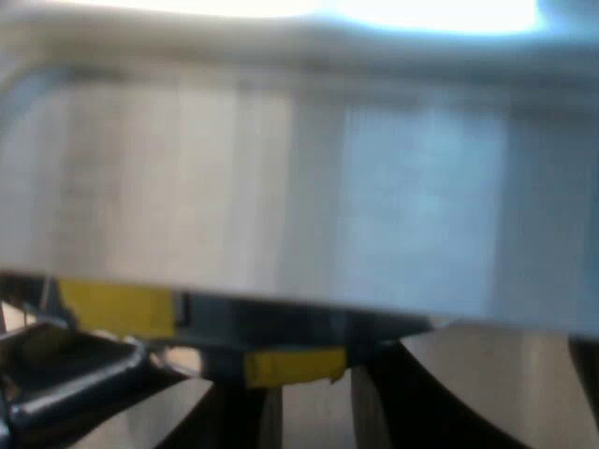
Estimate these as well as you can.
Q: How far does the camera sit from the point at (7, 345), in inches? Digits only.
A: 7.2
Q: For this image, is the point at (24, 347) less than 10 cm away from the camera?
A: no
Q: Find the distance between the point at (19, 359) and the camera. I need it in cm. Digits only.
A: 18.2
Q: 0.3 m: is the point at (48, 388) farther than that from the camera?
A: no
